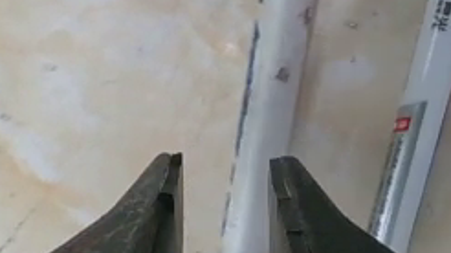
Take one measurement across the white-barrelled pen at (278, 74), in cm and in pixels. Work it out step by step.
Real size ≈ 1.2 cm
Edge pixels: (248, 69), (299, 78)
Size in pixels = √((299 − 248)² + (78 − 69)²) = 52 px
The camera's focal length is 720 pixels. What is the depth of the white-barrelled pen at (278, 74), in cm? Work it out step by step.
Distance from the camera = focal length × real size / size in pixels = 720 × 1.2 / 52 = 16.6 cm
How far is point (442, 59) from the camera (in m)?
0.15
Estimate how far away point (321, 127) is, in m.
0.18
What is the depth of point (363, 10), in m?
0.17
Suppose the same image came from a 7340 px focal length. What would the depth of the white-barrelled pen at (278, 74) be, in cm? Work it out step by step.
Distance from the camera = focal length × real size / size in pixels = 7340 × 1.2 / 52 = 169.4 cm
